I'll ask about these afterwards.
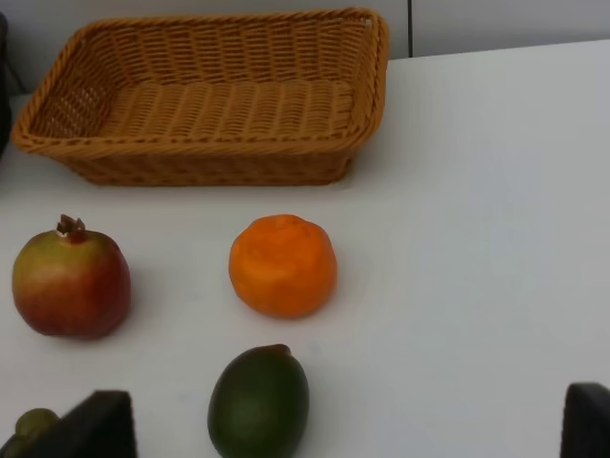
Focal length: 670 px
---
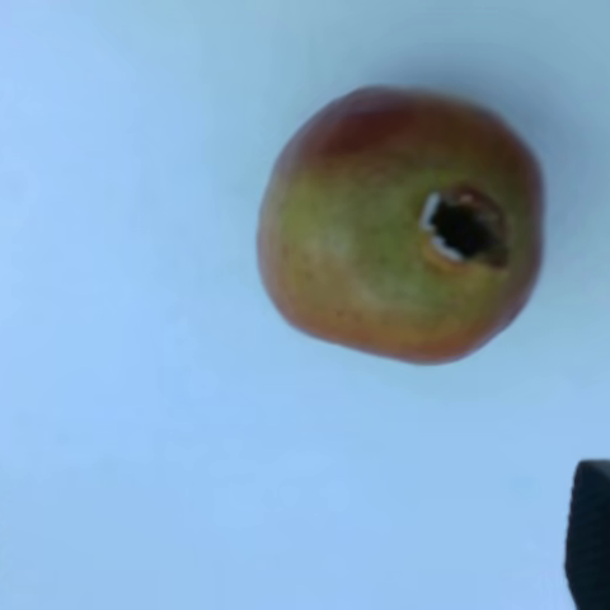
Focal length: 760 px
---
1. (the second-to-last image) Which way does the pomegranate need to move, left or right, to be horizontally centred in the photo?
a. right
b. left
a. right
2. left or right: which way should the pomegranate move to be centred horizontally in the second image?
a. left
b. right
a. left
